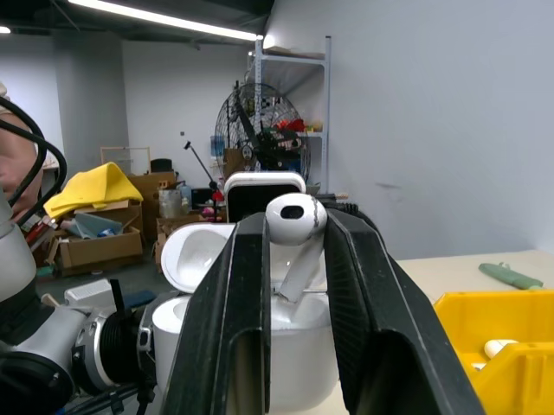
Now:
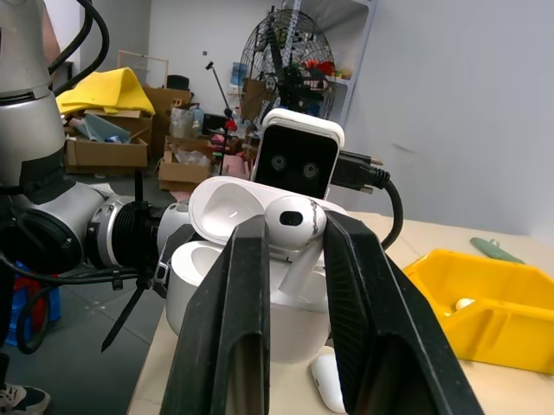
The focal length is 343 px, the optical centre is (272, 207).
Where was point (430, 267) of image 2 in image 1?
[445, 314]
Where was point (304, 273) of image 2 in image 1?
moved
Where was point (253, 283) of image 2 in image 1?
on the gripper
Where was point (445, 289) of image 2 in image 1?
[467, 334]
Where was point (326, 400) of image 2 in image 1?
out of view
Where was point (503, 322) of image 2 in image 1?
[541, 367]
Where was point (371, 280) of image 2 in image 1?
on the gripper
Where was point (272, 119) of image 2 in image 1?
moved
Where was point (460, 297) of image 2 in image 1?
[486, 339]
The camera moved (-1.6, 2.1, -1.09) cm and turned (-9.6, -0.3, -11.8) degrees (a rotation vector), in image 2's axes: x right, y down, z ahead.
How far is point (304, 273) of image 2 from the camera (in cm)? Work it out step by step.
Match in image 1: it moved, so can't triangulate
Estimated depth ≈ 10.2 cm
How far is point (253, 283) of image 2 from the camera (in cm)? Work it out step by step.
Match in image 1: it moves with the camera, so can't triangulate
Estimated depth ≈ 6.4 cm
